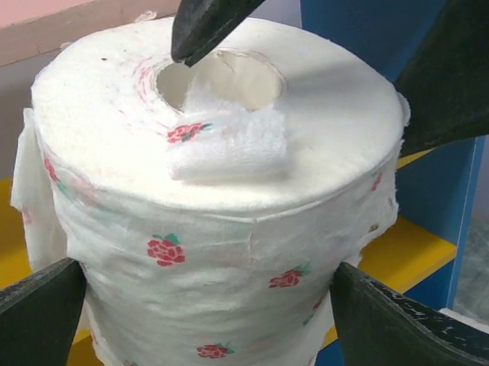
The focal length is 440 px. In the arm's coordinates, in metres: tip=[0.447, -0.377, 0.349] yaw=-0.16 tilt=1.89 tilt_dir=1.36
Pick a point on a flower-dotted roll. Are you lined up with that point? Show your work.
Flower-dotted roll: at (221, 206)
Where the gripper would land if lowered straight down: (206, 269)
Offset right in the picture: about 0.013 m
Offset up in the picture: about -0.038 m (measured in the arm's xy plane; from this camera angle, the point appears above the landing spot)
Picture right, in the arm's axes = (cos(yaw), sin(yaw)) = (cos(-0.16), sin(-0.16)) = (0.987, -0.159)
Picture up, in the arm's axes = (-sin(yaw), cos(yaw)) = (0.159, 0.987)
Move = offset right * picture right + offset up * picture up = 0.013 * (0.987, -0.159) + (-0.038) * (0.159, 0.987) = (0.007, -0.040) m
New position = tip + move = (0.447, -0.377) + (0.007, -0.040) = (0.454, -0.417) m
Distance to move = sqrt(0.007^2 + (-0.040)^2) = 0.041 m
Lined up (within 0.02 m)? 0.041 >= 0.02, so no
